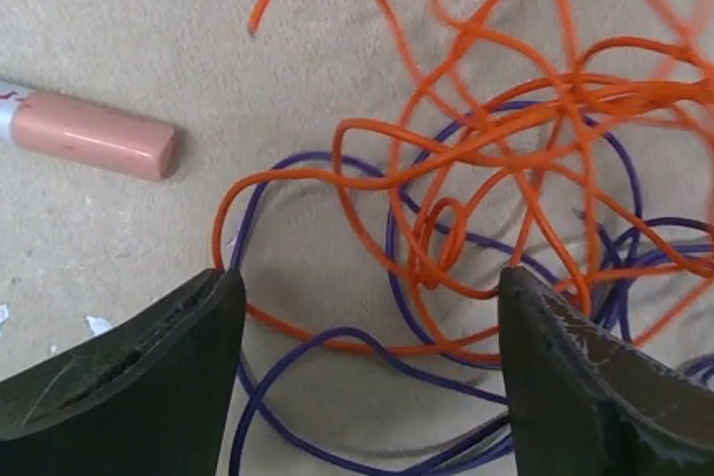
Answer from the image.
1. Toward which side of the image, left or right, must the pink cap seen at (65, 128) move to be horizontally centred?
right
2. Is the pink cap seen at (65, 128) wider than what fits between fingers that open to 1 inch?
no
